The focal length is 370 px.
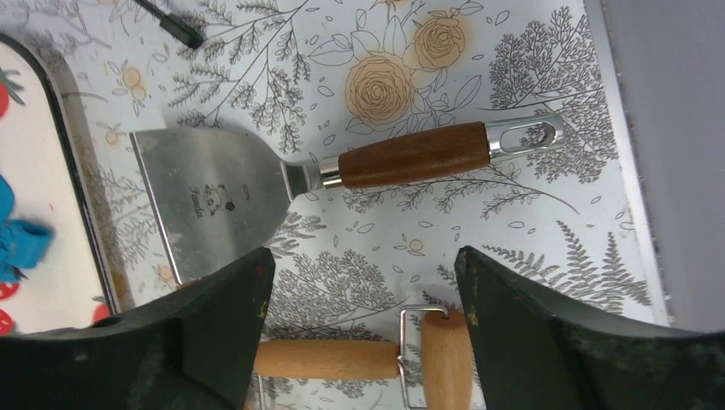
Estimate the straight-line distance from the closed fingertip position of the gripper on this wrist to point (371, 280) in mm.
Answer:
88

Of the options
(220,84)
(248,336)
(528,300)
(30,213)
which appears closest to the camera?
(528,300)

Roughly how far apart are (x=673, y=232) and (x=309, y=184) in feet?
0.67

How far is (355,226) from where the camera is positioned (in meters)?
0.23

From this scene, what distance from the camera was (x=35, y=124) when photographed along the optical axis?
24.4 centimetres

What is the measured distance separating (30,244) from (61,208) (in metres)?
0.03

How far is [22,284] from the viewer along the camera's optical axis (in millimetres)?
276

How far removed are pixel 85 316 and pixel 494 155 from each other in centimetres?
30.9

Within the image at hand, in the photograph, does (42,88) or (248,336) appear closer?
(248,336)

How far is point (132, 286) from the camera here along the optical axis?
10.40 inches

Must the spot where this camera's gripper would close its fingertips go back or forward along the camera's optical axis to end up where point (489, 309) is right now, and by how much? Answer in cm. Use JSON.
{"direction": "back", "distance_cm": 3.4}

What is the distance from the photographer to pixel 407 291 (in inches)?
9.09

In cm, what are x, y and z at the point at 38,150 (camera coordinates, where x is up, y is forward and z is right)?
(4.0, 24.8, -22.3)

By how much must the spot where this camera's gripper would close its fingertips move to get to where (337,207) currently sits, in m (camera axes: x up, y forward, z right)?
(0.020, 0.077, -0.017)

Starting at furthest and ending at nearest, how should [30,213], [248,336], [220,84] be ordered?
1. [30,213]
2. [220,84]
3. [248,336]

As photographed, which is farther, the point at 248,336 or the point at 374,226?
the point at 374,226

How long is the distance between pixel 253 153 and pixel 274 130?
0.02 meters

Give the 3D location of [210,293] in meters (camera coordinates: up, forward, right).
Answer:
(-0.022, 0.095, -0.040)

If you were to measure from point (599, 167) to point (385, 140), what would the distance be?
11.8 cm

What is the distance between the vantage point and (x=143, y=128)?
0.775 feet

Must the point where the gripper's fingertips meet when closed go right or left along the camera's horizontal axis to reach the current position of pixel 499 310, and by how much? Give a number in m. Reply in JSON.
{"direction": "right", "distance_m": 0.039}

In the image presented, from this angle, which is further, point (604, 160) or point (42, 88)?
point (42, 88)

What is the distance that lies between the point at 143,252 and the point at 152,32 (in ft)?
0.47

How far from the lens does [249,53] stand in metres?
0.22

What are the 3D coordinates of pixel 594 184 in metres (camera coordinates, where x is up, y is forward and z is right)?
(0.014, 0.200, 0.125)

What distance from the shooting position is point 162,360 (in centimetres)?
7.3

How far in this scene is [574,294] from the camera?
0.21m
